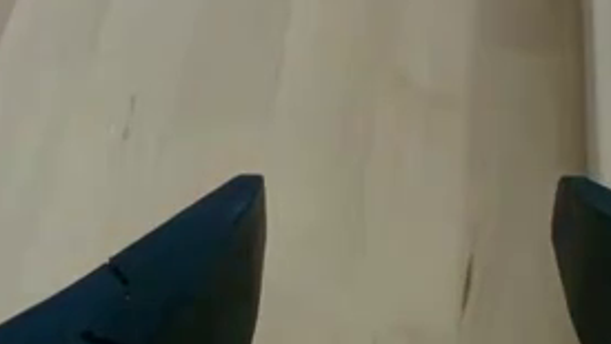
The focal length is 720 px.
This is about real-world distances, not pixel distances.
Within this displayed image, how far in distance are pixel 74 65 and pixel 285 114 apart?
10.7 cm

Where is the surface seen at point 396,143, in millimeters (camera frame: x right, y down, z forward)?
(44, -14, 343)

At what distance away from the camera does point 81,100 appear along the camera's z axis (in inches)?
13.72

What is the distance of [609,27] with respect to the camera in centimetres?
31.5

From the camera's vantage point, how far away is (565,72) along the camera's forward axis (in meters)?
0.36

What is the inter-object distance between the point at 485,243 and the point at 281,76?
12.6 cm

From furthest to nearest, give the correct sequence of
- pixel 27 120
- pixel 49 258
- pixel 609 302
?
pixel 27 120, pixel 49 258, pixel 609 302

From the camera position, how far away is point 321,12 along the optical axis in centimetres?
36.8

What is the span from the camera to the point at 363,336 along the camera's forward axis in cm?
31.2

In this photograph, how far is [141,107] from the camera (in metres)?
0.35

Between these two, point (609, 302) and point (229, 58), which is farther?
point (229, 58)

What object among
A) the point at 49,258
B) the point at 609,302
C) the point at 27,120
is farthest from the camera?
the point at 27,120

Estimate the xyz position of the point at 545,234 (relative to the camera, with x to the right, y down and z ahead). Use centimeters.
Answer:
(11.0, 2.8, 32.8)

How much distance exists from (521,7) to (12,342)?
353 millimetres

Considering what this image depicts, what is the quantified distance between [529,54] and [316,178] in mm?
129

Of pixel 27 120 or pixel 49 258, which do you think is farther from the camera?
pixel 27 120

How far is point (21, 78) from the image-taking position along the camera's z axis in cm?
35.2

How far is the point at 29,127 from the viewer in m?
0.34

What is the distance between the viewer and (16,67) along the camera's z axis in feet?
1.16

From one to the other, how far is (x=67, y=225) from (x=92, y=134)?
4.4 cm

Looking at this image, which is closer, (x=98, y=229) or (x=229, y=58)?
(x=98, y=229)

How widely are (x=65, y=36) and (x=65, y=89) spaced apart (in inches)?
1.19

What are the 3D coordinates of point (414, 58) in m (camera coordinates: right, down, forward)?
(0.055, -0.058, 0.359)
